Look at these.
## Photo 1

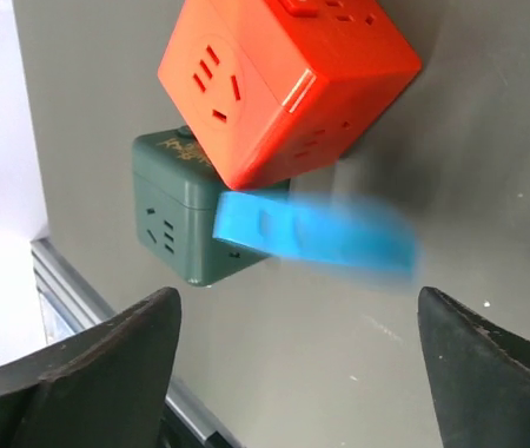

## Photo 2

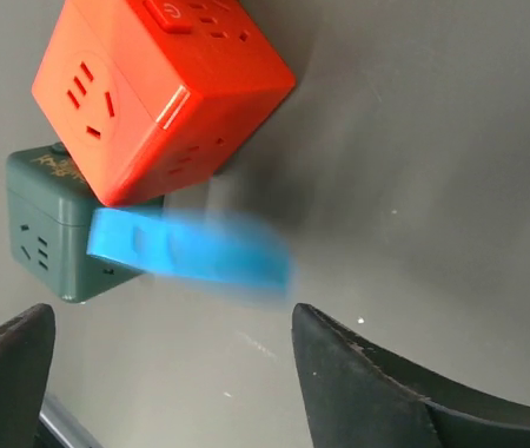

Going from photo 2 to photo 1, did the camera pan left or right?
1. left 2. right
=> 1. left
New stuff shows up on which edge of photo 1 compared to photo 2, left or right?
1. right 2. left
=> 2. left
